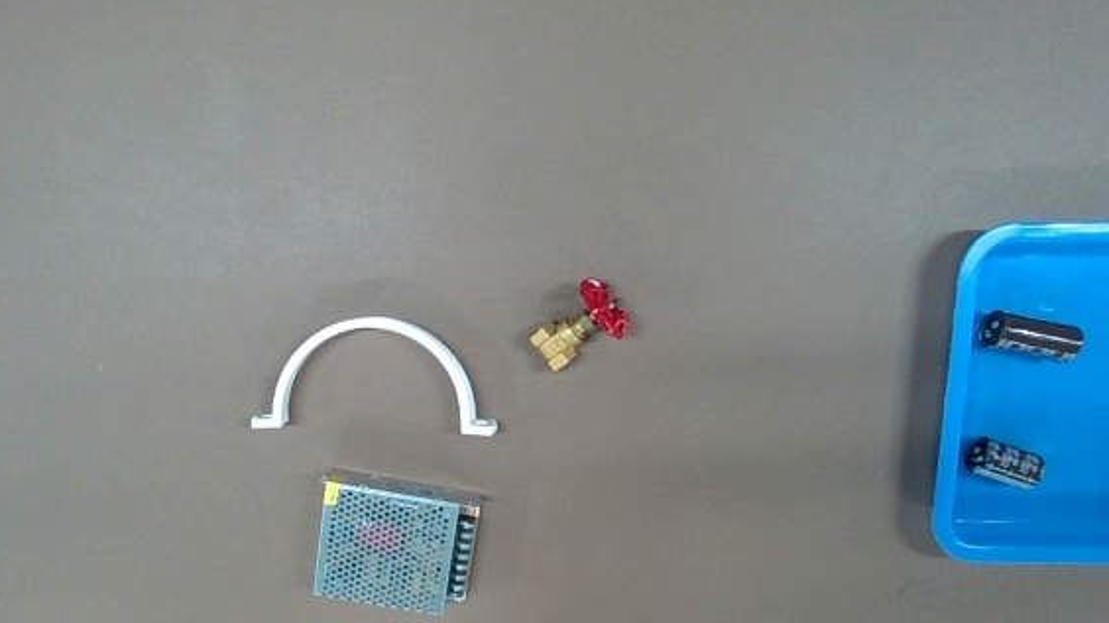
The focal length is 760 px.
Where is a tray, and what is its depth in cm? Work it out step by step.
Location: (1031, 523)
Opposite edges: (1019, 225), (1019, 563)
Span in pixels = 563 - 225 = 338 px
Physical span ~ 26.4 cm
Distance from the camera = focal length * physical span / span in pixels = 760 * 26.4 / 338 = 59.4 cm
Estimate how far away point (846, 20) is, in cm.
56.0
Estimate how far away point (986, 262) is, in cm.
58.4
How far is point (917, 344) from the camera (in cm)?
60.2
